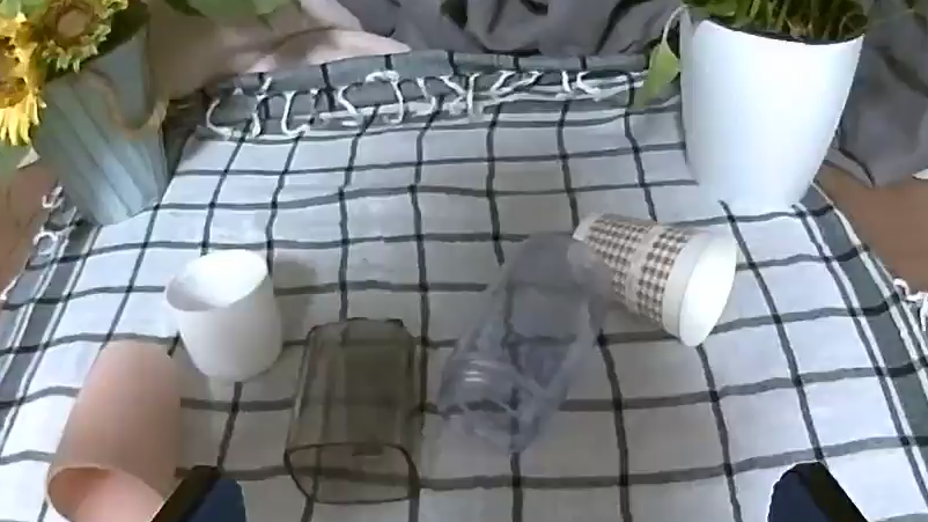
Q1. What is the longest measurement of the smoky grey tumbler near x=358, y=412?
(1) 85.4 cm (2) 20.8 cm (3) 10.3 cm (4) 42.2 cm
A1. (3)

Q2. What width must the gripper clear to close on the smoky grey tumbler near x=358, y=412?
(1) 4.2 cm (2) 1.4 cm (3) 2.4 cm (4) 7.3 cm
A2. (4)

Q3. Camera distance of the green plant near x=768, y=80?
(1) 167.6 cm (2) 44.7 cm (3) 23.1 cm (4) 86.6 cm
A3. (2)

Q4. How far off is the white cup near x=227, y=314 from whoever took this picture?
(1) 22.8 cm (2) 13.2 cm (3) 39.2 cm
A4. (3)

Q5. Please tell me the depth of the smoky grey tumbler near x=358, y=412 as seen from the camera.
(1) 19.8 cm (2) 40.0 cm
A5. (2)

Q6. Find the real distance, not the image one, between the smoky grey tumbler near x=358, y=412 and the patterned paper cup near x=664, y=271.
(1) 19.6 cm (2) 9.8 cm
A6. (1)

